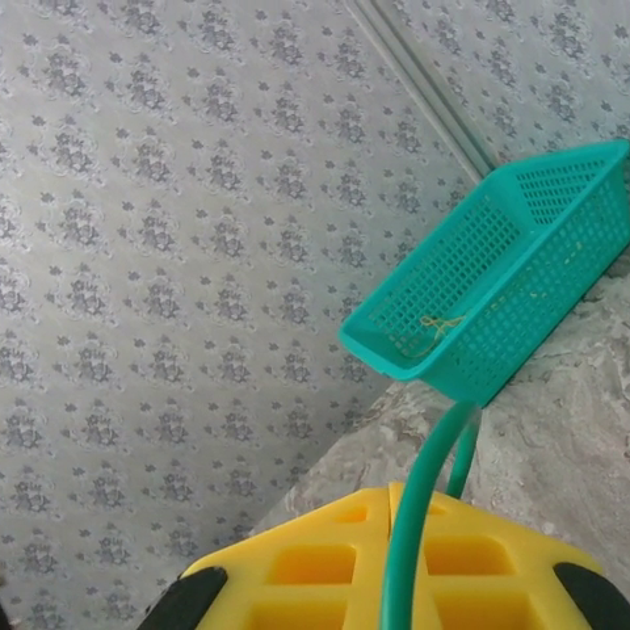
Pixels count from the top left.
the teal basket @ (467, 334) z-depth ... 0.490m
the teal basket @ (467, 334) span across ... 0.333m
